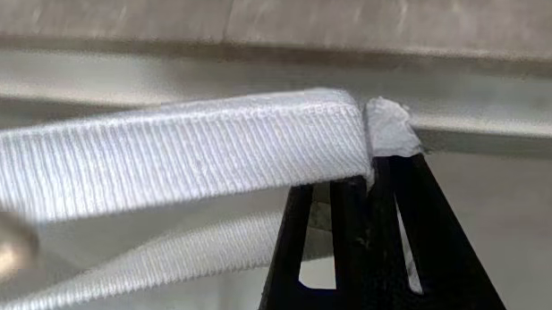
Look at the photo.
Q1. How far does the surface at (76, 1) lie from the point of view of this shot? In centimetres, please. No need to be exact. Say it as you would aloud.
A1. Seventy-three centimetres

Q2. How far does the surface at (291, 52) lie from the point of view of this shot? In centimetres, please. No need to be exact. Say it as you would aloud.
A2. Sixty-six centimetres

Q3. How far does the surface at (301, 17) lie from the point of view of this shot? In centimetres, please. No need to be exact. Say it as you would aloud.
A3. Sixty-five centimetres

